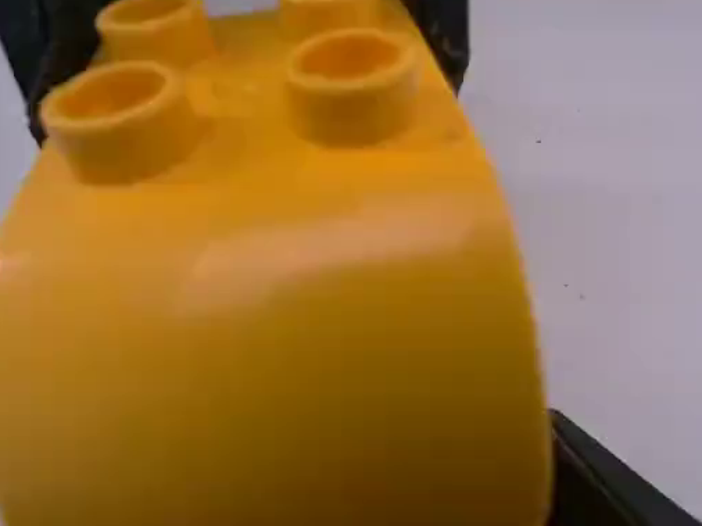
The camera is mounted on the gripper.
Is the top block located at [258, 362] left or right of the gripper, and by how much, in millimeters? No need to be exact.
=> 8 mm to the left
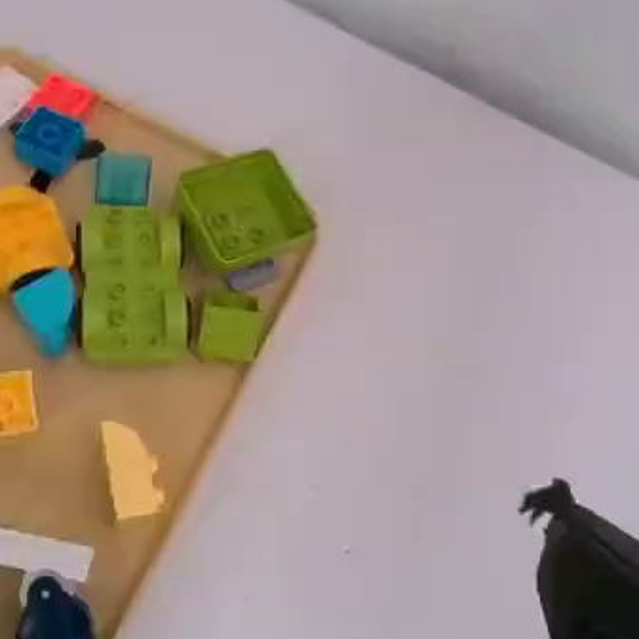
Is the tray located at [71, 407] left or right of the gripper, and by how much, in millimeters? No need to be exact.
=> 85 mm to the left
